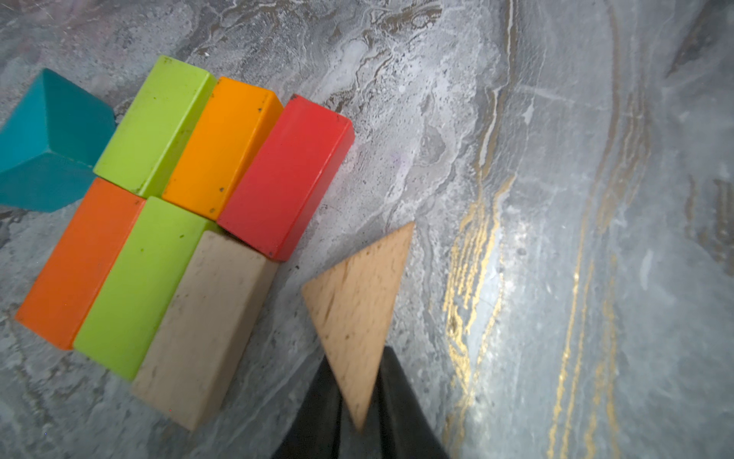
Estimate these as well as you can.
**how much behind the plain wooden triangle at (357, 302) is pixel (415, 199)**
2.1 centimetres

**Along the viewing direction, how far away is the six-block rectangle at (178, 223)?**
10.0 centimetres

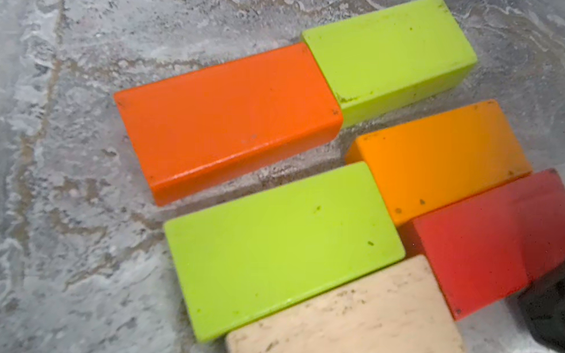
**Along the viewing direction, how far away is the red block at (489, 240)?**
10.1 centimetres

